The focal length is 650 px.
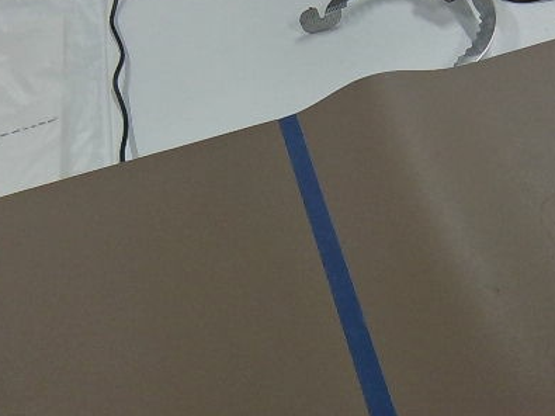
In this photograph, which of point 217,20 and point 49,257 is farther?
point 217,20

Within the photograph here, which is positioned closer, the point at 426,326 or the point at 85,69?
the point at 426,326

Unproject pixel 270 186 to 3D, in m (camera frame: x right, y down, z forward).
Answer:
(-0.003, -0.011, 0.328)

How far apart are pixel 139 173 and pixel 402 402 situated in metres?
0.181

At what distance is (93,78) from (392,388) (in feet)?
1.340

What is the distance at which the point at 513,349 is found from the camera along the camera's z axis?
10.06 inches

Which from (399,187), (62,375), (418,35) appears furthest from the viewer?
(418,35)

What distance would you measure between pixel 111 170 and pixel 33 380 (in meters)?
0.115

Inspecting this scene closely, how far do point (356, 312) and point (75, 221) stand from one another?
6.01 inches

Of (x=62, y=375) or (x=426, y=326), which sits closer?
(x=426, y=326)

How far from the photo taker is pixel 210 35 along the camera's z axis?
22.48 inches

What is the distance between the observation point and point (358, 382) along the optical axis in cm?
26.1

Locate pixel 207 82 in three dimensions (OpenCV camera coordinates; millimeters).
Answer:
(-56, -101, 538)

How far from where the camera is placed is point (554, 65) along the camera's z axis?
33.9 cm

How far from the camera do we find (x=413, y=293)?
278 mm

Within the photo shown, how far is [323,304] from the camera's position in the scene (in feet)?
0.932

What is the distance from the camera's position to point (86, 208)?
0.343 meters

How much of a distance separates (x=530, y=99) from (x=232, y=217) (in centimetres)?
16.4

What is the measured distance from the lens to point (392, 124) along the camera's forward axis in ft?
1.093

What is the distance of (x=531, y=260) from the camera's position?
0.276 meters

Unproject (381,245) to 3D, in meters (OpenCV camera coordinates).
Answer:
(0.047, 0.017, 0.295)

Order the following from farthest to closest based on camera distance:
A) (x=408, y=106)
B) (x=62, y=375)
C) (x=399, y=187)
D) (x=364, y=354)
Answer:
(x=408, y=106), (x=399, y=187), (x=62, y=375), (x=364, y=354)
